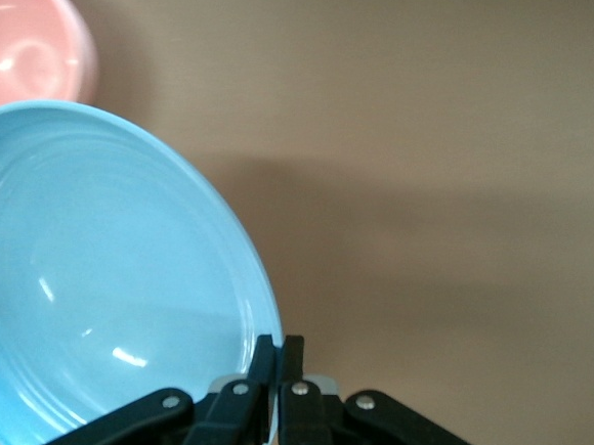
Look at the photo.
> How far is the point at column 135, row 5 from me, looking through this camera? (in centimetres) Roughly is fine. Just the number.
30
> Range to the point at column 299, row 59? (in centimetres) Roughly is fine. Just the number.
30
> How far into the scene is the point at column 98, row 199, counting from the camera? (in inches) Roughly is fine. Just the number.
7
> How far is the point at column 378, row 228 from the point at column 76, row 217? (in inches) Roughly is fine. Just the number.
8
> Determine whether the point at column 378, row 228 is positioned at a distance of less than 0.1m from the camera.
no
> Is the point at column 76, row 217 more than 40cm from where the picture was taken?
no
